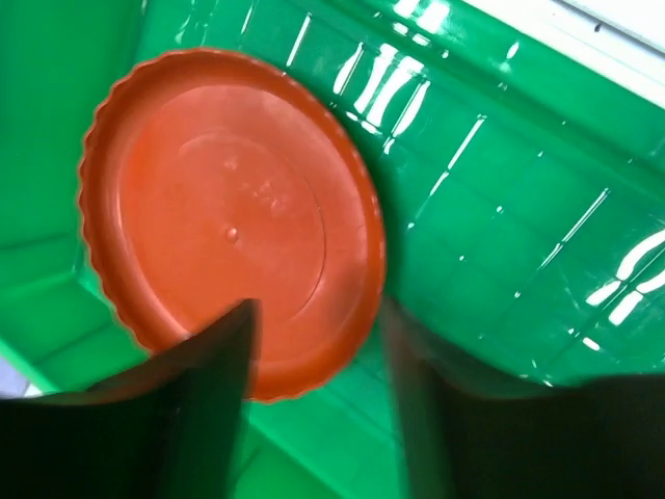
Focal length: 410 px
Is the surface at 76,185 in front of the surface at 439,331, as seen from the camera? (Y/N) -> N
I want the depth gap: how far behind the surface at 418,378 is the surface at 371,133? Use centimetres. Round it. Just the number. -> 10
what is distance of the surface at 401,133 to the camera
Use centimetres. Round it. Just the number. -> 17
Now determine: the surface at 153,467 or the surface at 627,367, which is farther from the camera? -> surface at 627,367
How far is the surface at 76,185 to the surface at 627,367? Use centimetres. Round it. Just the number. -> 29
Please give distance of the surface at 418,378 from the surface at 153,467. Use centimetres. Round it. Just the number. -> 5
